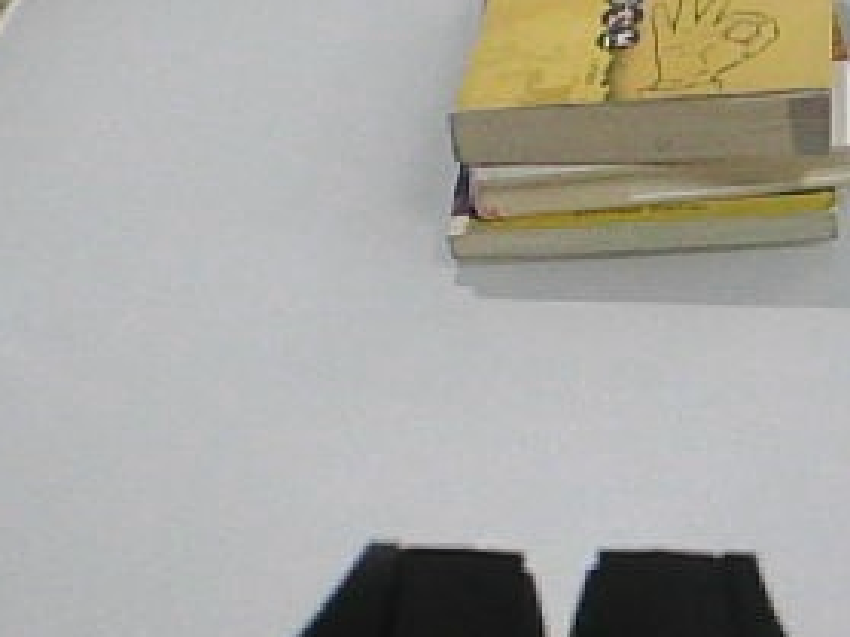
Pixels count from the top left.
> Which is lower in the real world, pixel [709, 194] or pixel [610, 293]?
pixel [610, 293]
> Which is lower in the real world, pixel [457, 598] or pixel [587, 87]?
pixel [587, 87]
